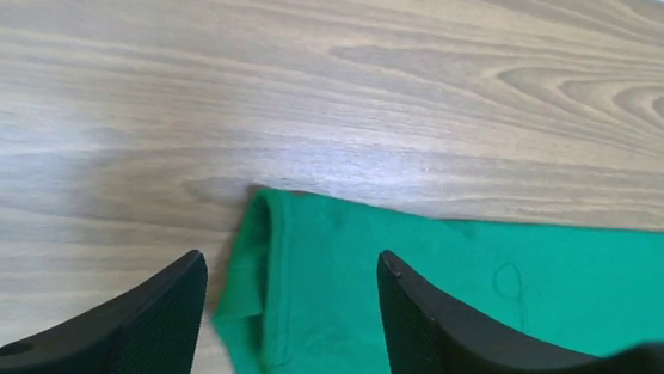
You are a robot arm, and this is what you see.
[request] If the end effector travels 1 inch straight along where it's pointed, does it stop short of the green cloth seen at (596, 292)?
[A] No
[B] Yes
[reply] [B] Yes
[request] How much do the fingers need to go left or right to get in line with the green cloth seen at (596, 292)?
[A] 7.4 inches to the left
[B] 7.4 inches to the right
[reply] [B] 7.4 inches to the right
